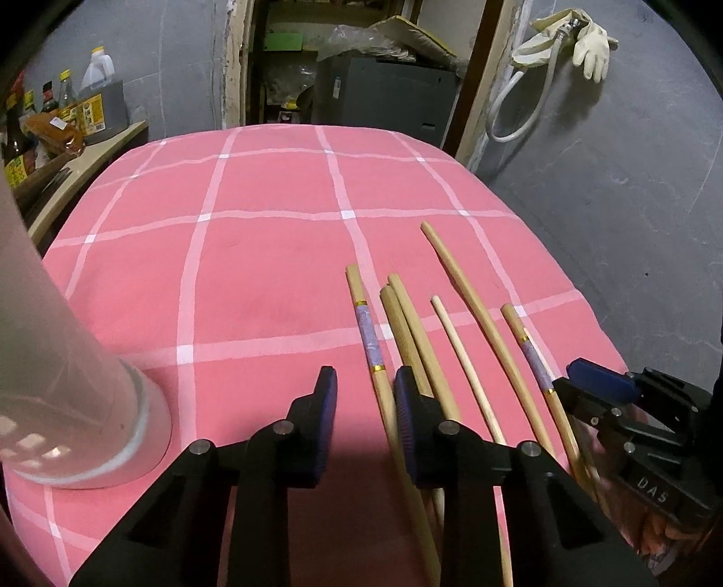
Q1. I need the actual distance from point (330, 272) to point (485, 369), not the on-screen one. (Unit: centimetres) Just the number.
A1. 10.5

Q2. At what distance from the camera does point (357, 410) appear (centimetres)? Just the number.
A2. 11.7

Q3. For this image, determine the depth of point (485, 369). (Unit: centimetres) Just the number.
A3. 14.0

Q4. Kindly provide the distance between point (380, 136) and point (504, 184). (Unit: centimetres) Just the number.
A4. 67.2

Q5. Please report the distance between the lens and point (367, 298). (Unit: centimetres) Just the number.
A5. 15.6

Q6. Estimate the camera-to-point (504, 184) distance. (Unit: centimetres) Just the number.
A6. 78.1

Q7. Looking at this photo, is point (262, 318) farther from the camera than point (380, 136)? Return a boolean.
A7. false

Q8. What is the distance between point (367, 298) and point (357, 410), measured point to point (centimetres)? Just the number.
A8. 6.4

